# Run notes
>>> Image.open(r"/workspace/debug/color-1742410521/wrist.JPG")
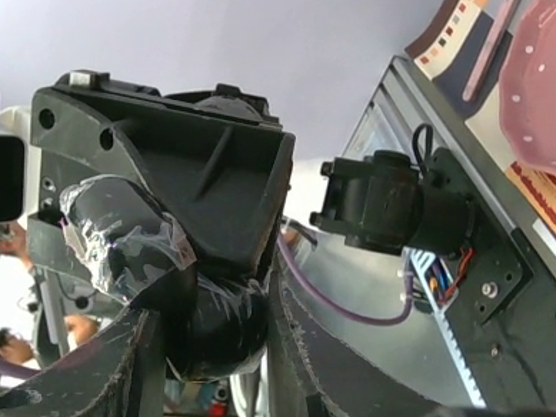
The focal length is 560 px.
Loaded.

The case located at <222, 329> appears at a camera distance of 0.13 metres.
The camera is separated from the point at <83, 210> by 0.14 metres.
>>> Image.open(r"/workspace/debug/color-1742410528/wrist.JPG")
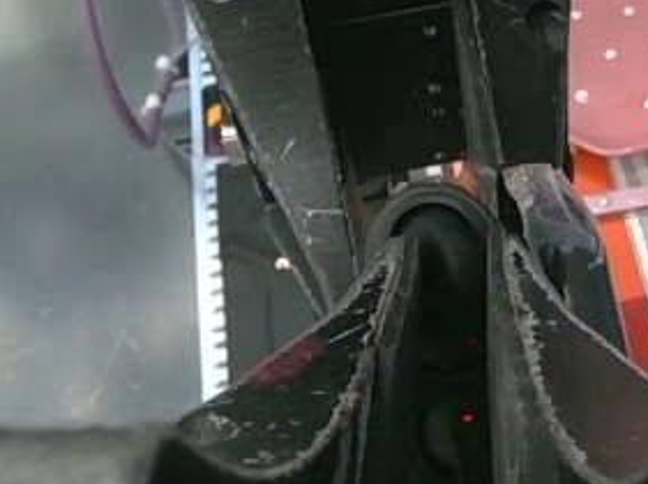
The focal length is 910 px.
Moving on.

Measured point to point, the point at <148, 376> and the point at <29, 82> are 0.24 metres apart.
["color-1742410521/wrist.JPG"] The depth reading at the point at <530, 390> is 0.44 metres.
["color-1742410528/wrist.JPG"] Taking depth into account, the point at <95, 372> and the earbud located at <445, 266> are 0.43 metres apart.
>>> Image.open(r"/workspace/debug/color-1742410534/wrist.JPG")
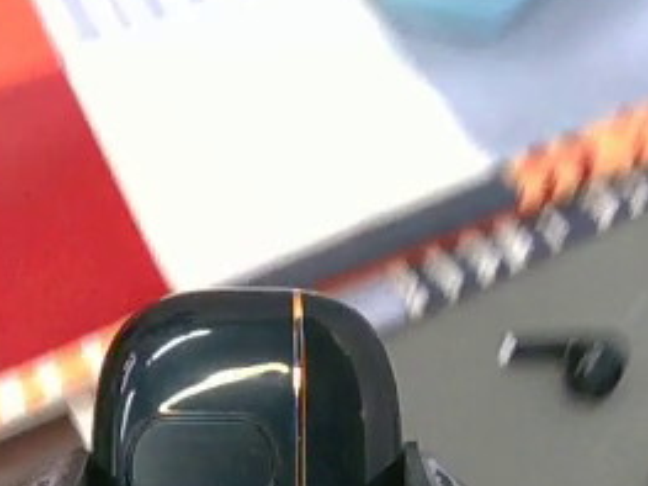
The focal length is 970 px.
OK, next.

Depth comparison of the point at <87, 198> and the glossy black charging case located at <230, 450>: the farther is the point at <87, 198>.
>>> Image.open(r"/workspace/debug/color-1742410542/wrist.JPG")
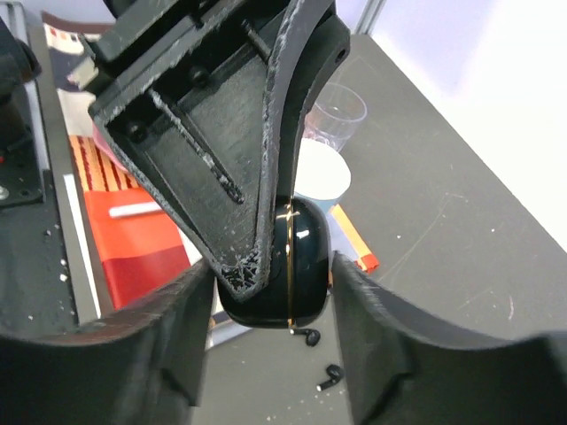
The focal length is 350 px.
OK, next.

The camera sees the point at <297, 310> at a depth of 0.13 metres.
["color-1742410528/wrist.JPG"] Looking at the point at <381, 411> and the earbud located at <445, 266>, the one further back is the earbud located at <445, 266>.
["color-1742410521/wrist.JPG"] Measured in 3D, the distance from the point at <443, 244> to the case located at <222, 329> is 0.44 metres.
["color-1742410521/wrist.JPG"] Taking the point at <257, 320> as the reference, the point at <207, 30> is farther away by 0.58 metres.
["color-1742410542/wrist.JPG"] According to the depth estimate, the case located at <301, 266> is 0.13 metres from the camera.
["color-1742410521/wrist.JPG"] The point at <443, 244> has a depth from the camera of 0.54 metres.
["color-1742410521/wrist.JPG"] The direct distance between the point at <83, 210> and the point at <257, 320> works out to 0.05 metres.
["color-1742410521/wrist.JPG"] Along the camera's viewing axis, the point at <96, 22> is 0.68 metres out.
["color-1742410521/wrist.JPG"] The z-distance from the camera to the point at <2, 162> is 0.23 metres.
